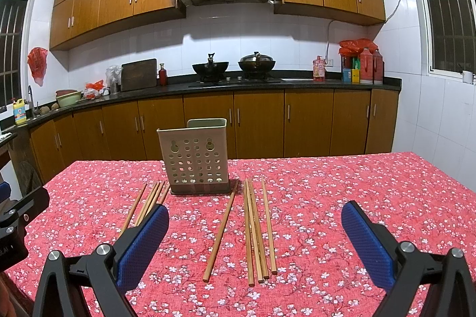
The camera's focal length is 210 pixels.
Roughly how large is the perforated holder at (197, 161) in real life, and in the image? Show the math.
Physical size: about 15.4 cm
Edges: (190, 120), (197, 193)
Size in pixels = sqrt((197 - 190)^2 + (193 - 120)^2) = 73 px
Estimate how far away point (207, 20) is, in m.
1.750
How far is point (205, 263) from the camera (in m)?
0.245
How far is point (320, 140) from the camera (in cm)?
166.6
